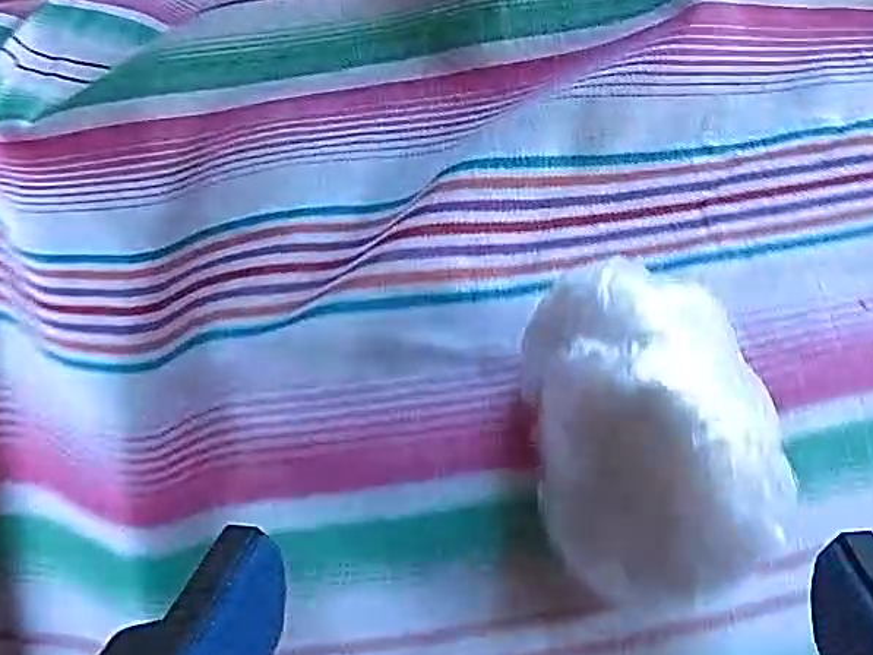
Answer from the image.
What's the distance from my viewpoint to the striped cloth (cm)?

about 20.6cm

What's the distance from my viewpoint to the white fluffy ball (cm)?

about 15.1cm

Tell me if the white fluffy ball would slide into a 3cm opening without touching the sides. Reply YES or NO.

NO

